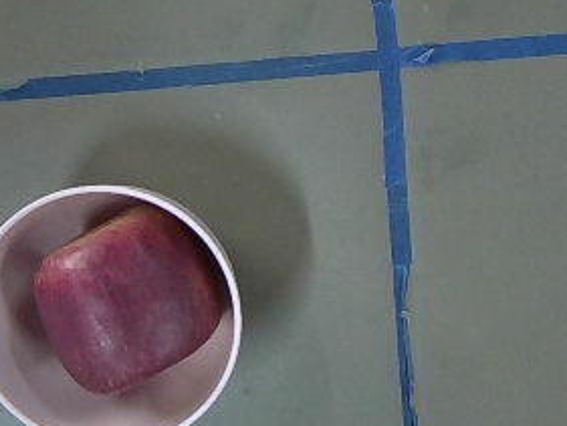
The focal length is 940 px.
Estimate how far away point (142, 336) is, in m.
0.39
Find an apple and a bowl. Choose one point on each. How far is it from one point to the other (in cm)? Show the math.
Apple: pixel (130, 299), depth ≈ 39.3 cm
Bowl: pixel (21, 370), depth ≈ 42.0 cm
Difference in the image plane ≈ 6.7 cm
Depth difference = 42.0 - 39.3 = 2.7 cm
Distance = sqrt(difference in the image plane^2 + depth difference^2) = sqrt(6.7^2 + 2.7^2) = 7.2 cm
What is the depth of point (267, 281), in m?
0.46
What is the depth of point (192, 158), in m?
0.45
